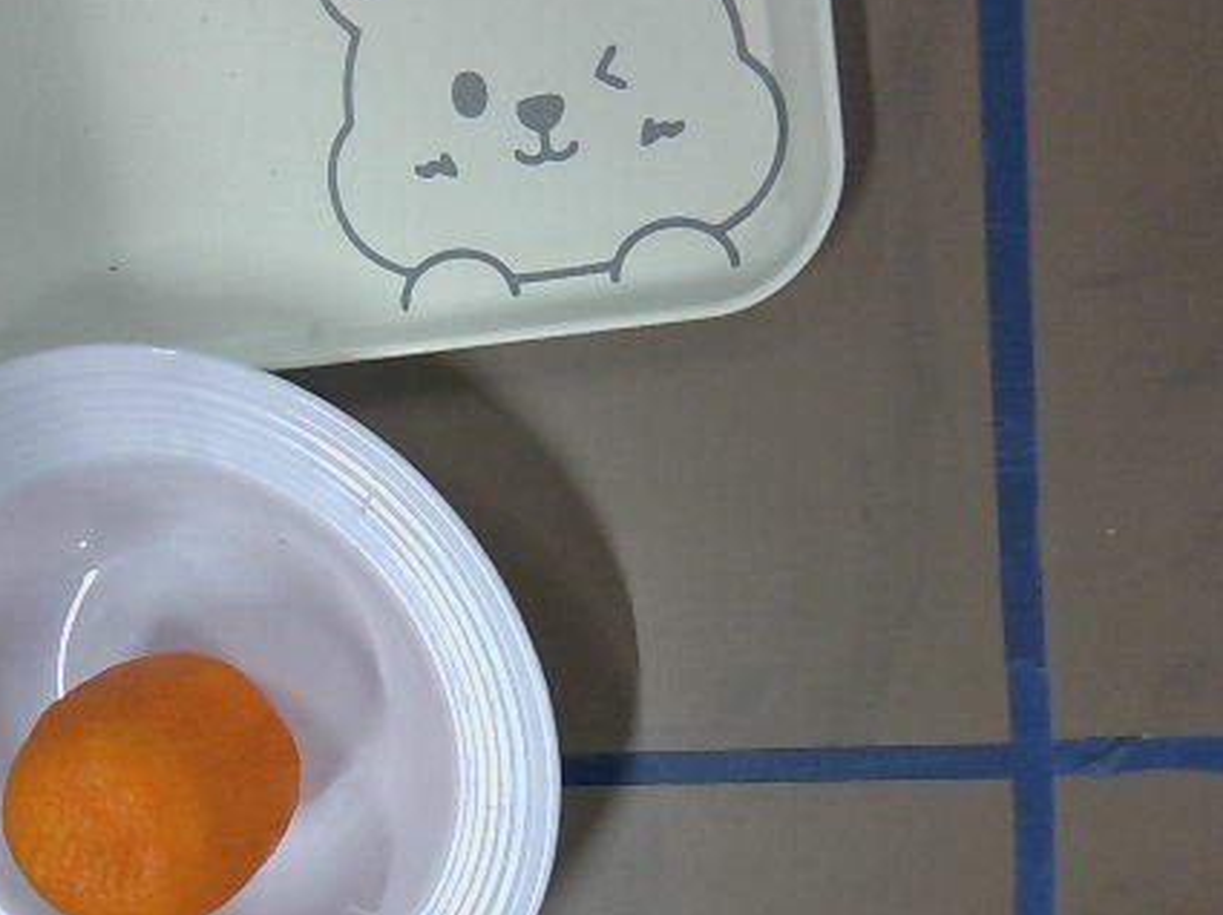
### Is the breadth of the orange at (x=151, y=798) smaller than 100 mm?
yep

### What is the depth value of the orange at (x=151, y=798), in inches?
13.1 in

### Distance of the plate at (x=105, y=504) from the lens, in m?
0.365 m

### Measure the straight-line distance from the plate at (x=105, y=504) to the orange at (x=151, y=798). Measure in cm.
8.5 cm

